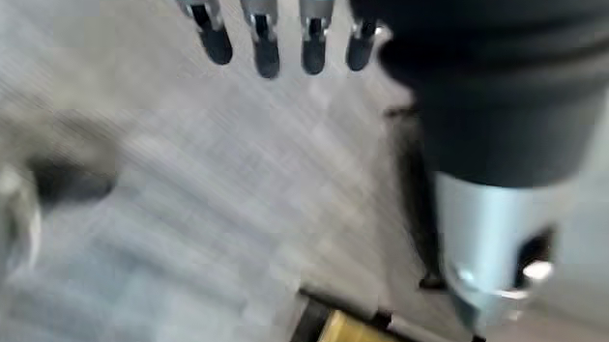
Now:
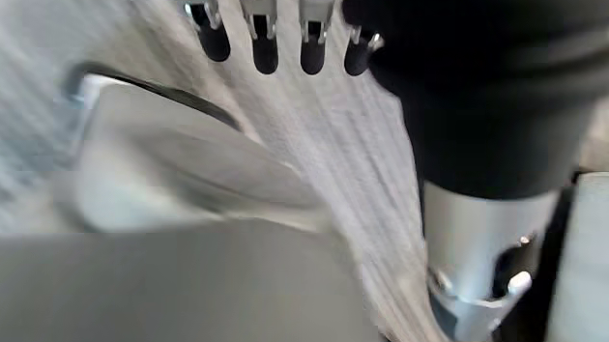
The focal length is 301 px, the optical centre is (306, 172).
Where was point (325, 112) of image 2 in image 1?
[194, 153]
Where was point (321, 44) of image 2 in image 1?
on the gripper
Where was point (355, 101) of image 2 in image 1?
[219, 135]
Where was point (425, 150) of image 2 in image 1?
on the gripper
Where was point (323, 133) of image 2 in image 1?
[198, 171]
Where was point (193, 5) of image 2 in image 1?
on the gripper
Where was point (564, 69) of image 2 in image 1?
on the gripper
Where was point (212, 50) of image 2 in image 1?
on the gripper
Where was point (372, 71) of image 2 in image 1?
on the gripper
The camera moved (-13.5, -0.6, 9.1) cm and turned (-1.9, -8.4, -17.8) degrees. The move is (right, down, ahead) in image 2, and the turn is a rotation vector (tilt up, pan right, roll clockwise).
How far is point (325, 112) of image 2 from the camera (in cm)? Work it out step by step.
Match in image 1: (194, 153)
Lens distortion: small
Corrected for the turn = (194, 153) rotated by (1.9, 8.4, 17.8) degrees = (253, 119)
Shift in x = 253 - 325 = -72 px
Pixels from centre = 253 - 306 = -53 px
Depth = (focal length · move right - pixels from centre · move ahead) / shift = (301 · (-13.5) - (-53) · 9.1) / (-72) = (-4063.5 - (-482.3)) / (-72) = -3581.2 / (-72) = 49.7 cm
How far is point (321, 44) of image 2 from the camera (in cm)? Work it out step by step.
Match in image 1: it moves with the camera, so can't triangulate
Estimated depth ≈ 17.4 cm
